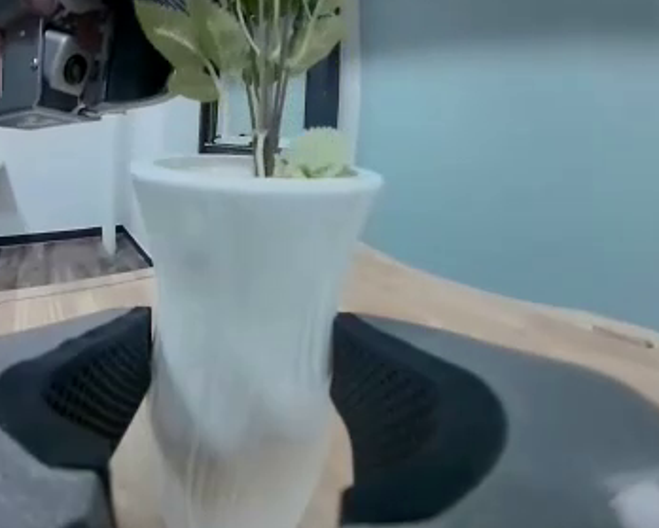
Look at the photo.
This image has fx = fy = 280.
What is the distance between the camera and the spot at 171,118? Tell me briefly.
I'd say 133.2 centimetres.
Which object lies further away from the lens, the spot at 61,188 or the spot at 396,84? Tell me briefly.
It would be the spot at 61,188.
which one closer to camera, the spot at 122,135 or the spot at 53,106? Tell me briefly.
The spot at 53,106 is closer to the camera.
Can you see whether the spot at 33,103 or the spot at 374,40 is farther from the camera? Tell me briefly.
The farther one is the spot at 374,40.
